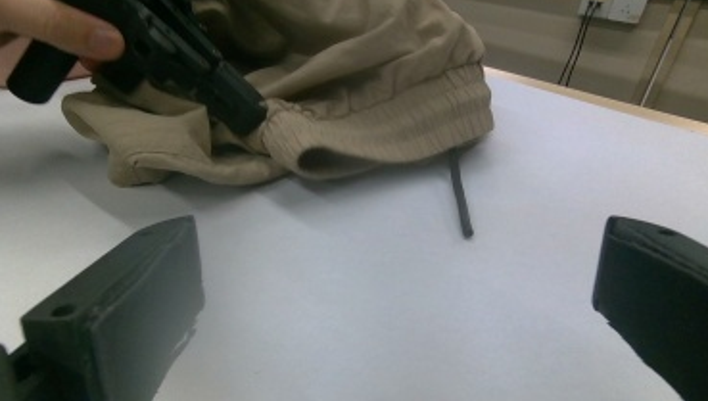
### Farther one, the spot at <2, 160> or the spot at <540, 8>?
The spot at <540, 8>

### How far from the camera would you say the spot at <643, 37> is? Round it.
1.2 meters

### How far does the spot at <75, 2> lie from the point of view of this shot? Round it.
0.2 meters

### From where this photo was taken, how far away is the spot at <492, 54>? Round it.
1.5 meters

